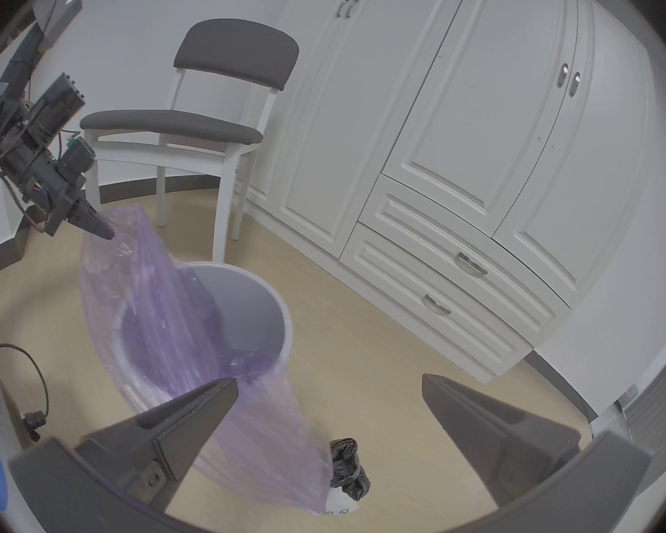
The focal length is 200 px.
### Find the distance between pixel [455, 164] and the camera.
50.7 centimetres.

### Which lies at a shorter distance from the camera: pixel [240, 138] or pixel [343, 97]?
Pixel [240, 138].

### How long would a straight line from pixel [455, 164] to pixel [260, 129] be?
61.7 centimetres.

